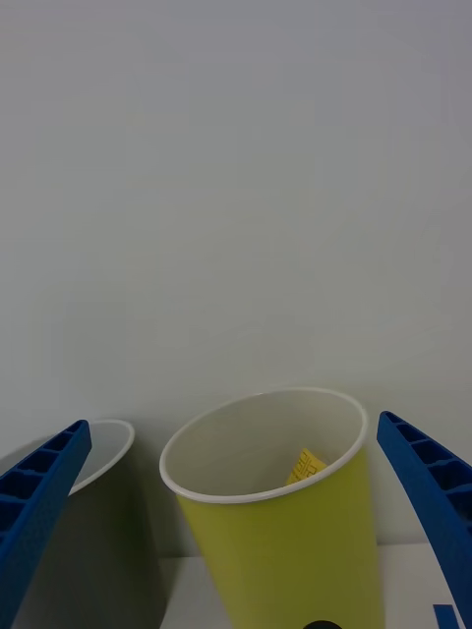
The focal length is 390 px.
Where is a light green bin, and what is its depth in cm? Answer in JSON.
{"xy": [286, 550], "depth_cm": 30.3}
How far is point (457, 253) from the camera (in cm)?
39.9
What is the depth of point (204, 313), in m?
0.466
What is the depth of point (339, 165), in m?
0.401
